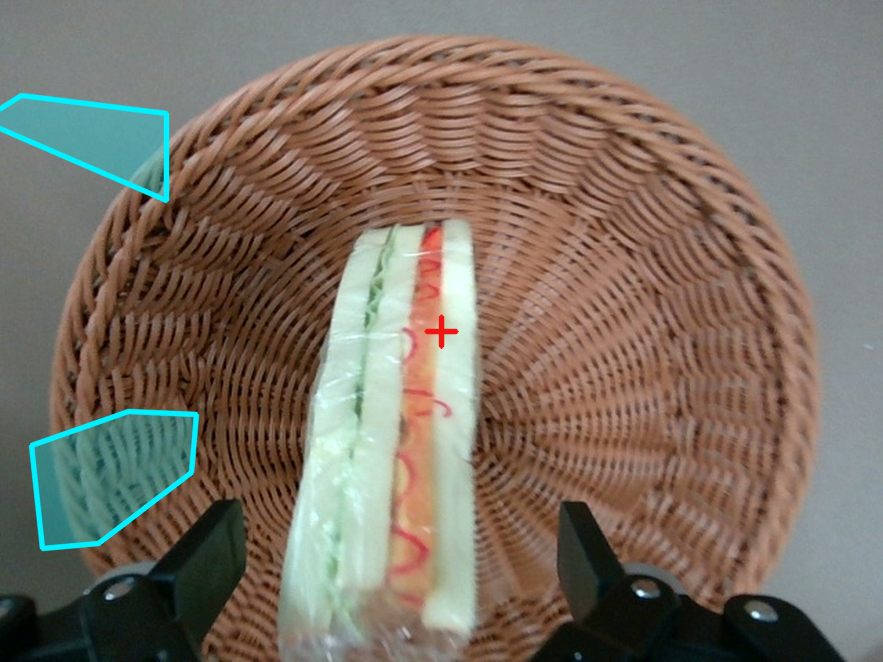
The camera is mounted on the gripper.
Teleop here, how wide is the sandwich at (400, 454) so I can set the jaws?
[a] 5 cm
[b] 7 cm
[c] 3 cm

a

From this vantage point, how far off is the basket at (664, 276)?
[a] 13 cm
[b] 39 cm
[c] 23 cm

c

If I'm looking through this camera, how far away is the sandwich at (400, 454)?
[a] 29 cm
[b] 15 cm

b

